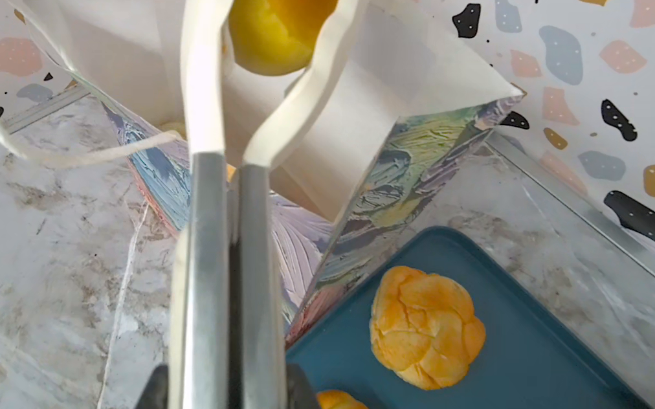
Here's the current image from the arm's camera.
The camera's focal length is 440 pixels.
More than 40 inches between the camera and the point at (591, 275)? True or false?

false

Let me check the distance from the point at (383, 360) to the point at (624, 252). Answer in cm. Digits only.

30.7

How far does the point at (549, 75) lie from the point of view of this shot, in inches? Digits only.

20.1

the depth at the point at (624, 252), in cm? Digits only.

53.5

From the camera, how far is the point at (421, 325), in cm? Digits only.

38.4

